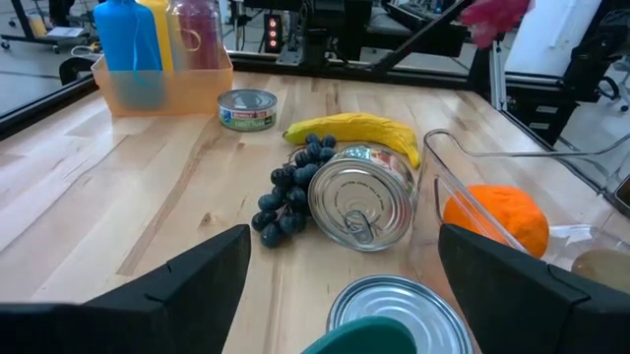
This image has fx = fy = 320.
Prompt: Tell me the distance from the camera to the spot at (94, 260).
[A] 367 mm [B] 246 mm [C] 165 mm [D] 547 mm
Response: [B] 246 mm

Prompt: Tell me whether the spot at (23, 74) is closer to the camera than the spot at (185, 235).
[A] No [B] Yes
Response: [A] No

Prompt: Which object has the greater depth, the spot at (481, 194) or the spot at (427, 226)?
[A] the spot at (481, 194) [B] the spot at (427, 226)
Response: [B] the spot at (427, 226)

Prompt: Distance, the spot at (185, 235) to the spot at (396, 201)?
[A] 86 mm [B] 124 mm [C] 180 mm [D] 59 mm
Response: [C] 180 mm

Prompt: How far does the spot at (94, 260) sit from the spot at (423, 84)?
[A] 2180 mm [B] 690 mm [C] 1013 mm [D] 1486 mm
Response: [B] 690 mm

Prompt: Report the point-to-point distance between the spot at (481, 194) and the spot at (23, 74).
[A] 4039 mm [B] 2070 mm [C] 1061 mm [D] 7881 mm
Response: [A] 4039 mm

